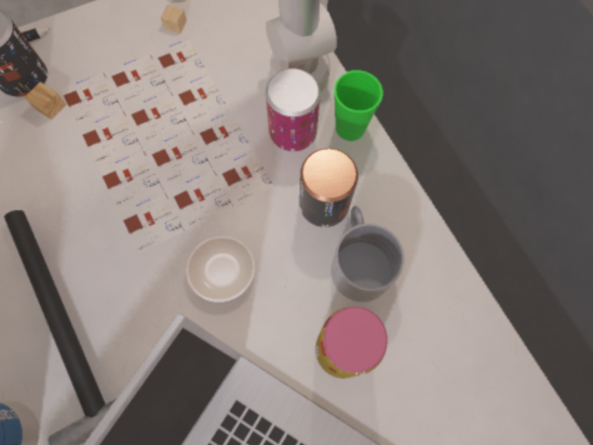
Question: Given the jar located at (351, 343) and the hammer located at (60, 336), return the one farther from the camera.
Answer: The hammer

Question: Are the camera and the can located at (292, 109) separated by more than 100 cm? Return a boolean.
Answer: False

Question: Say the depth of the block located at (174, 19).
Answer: 79.0 cm

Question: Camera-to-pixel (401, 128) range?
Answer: 106.9 cm

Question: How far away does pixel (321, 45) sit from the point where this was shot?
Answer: 68.8 cm

